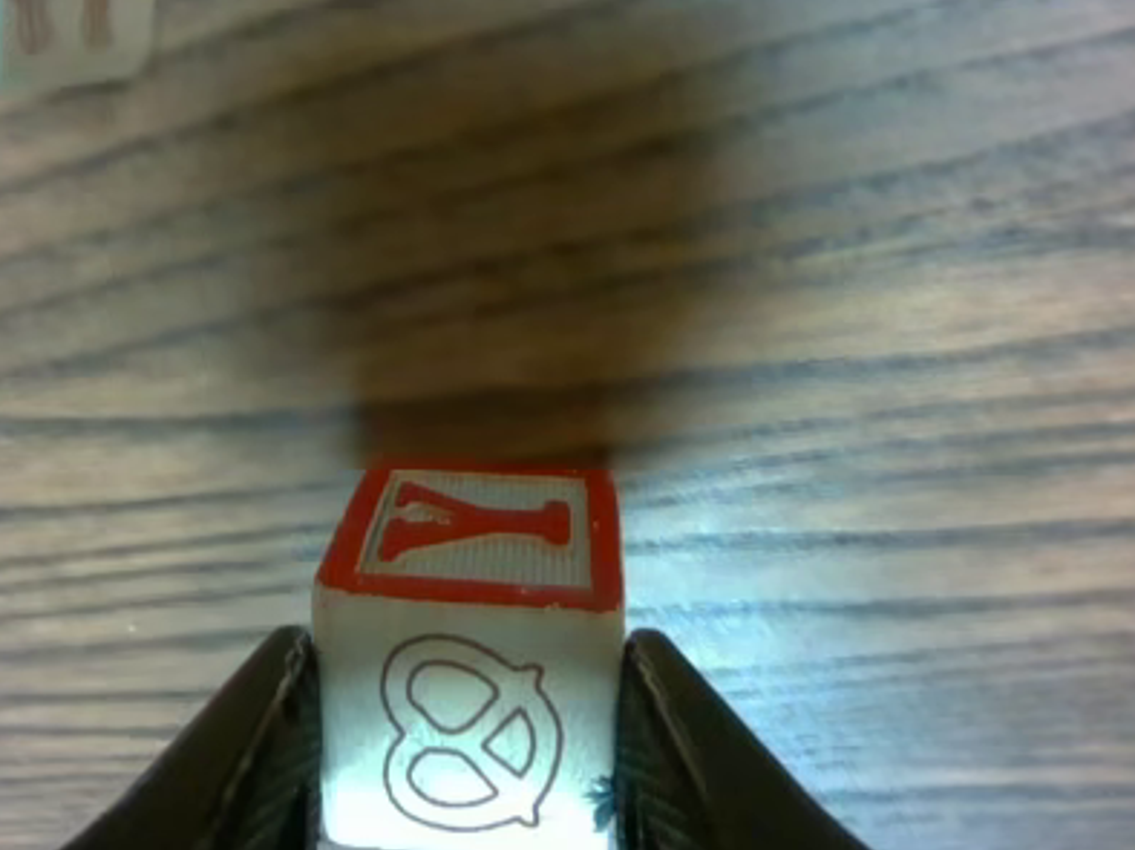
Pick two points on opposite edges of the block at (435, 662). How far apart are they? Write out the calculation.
True size: about 2.8 cm
Opposite edges: (319, 660), (619, 666)
Size in pixels = sqrt((619 - 319)^2 + (666 - 660)^2) = 300 px
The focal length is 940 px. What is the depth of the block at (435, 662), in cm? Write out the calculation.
Depth = focal length * true size / size in pixels = 940 * 2.8 / 300 = 8.8 cm
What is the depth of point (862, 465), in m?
0.109
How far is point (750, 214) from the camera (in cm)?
10.1
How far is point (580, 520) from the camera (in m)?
0.101
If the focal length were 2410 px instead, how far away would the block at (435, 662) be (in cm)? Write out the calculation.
Depth = focal length * true size / size in pixels = 2410 * 2.8 / 300 = 22.5 cm
